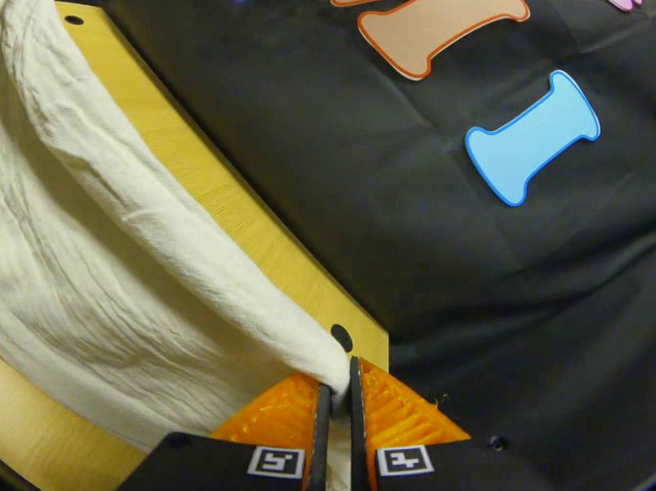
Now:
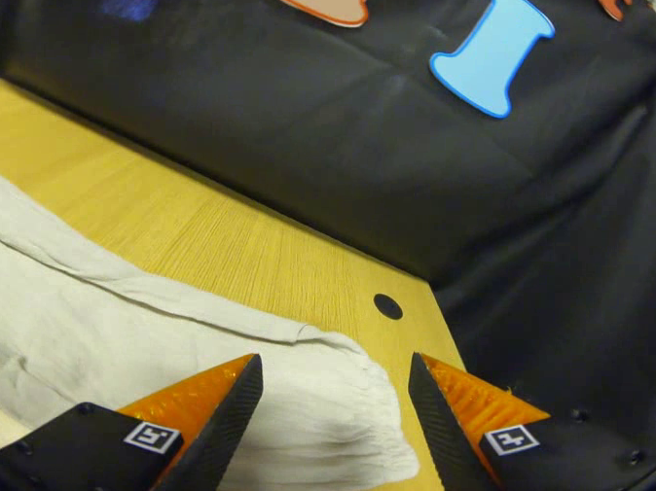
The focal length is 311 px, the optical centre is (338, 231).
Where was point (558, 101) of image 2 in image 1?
[576, 204]
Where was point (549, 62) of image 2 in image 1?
[581, 165]
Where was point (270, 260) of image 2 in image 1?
[250, 256]
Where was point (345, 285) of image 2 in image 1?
[312, 303]
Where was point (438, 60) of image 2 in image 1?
[475, 134]
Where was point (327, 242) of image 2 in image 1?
[309, 262]
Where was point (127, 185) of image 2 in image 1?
[163, 146]
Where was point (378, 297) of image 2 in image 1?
[336, 326]
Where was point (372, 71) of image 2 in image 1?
[413, 125]
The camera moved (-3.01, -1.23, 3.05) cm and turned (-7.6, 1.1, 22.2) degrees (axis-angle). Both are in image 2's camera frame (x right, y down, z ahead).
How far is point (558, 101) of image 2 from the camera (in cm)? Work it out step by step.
Same point in image 1: (576, 204)
Lens distortion: too large to triangulate
Estimated depth ≈ 44.3 cm
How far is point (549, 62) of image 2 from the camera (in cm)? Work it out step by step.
Same point in image 1: (581, 165)
Lens distortion: too large to triangulate
Estimated depth ≈ 40.2 cm
